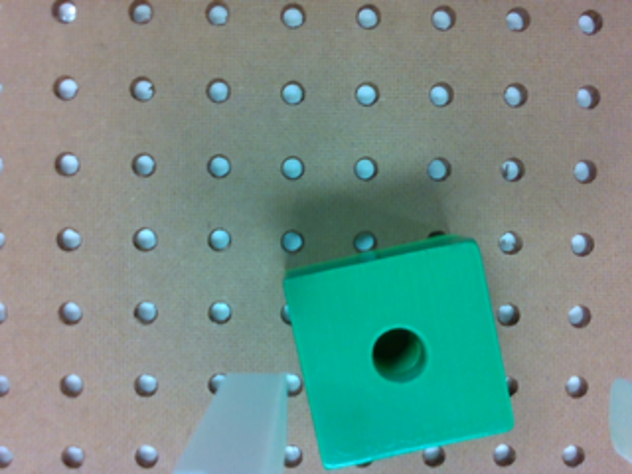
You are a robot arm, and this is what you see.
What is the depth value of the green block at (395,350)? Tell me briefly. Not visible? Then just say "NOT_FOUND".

Roughly 0.204 m.

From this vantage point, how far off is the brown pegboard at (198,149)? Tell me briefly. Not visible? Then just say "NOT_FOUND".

Depth: 0.207 m.

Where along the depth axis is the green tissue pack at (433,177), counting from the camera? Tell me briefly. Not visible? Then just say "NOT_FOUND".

NOT_FOUND

